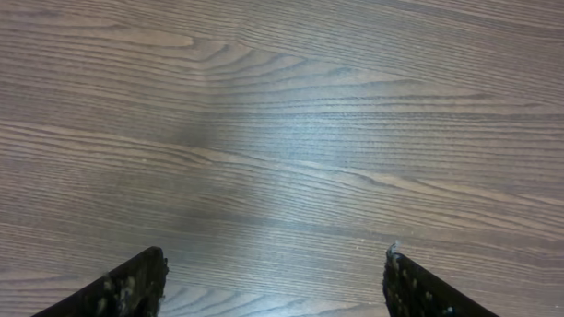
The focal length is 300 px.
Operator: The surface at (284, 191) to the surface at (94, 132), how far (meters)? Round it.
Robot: They're about 0.22 m apart.
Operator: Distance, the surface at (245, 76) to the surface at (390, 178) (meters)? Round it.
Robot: Around 0.21 m, point to point.
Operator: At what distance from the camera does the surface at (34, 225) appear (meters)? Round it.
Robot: Approximately 0.32 m.
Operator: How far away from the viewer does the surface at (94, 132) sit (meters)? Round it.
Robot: Depth: 0.33 m.
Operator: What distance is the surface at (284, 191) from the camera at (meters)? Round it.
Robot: 0.35 m.
